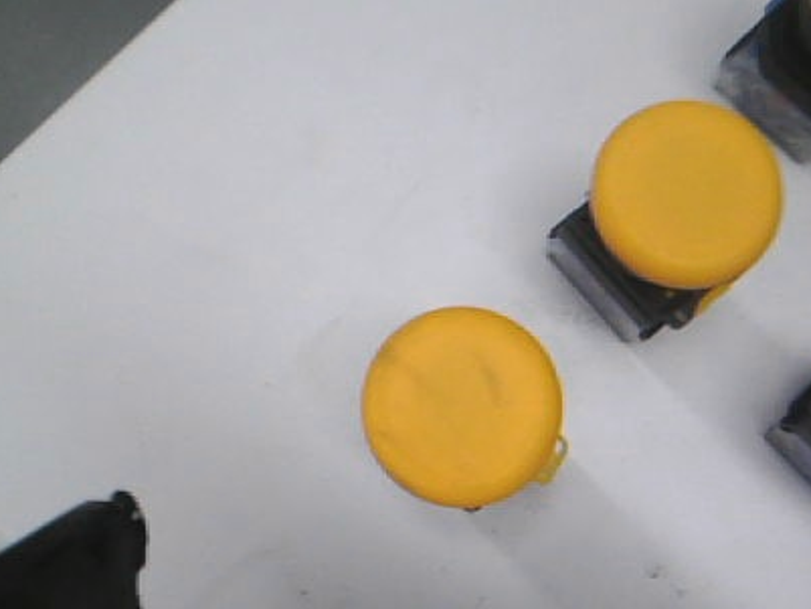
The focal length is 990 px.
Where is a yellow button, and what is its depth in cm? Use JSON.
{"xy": [460, 389], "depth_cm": 18.6}
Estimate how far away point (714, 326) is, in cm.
26.6
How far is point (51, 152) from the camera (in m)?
0.264
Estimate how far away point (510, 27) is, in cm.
27.7
